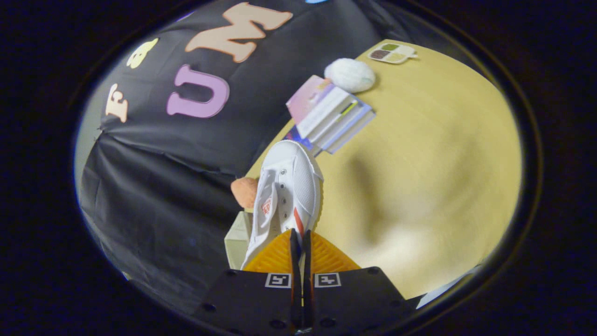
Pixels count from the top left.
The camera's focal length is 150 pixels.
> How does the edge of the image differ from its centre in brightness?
The edge of the image is black, whereas the centre is brightly lit.
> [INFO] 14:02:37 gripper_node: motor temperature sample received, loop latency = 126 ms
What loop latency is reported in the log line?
The reported loop latency is 126 ms.
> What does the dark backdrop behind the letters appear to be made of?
Fabric or plastic sheeting
> Does pixel (218,195) lie farther from the camera than pixel (341,151)? Write 1 for yes and 0 for no.
1
> The white fluffy ball at (350,74) nearer to the lens than the yellow counter at (433,177)? Write 1 for yes and 0 for no.
0
> Using depth, how far is the white fluffy ball at (350,74) from the yellow counter at (433,177), in cm? Say it as you would aloud.
thirty-three centimetres
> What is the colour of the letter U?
The letter U is purple.
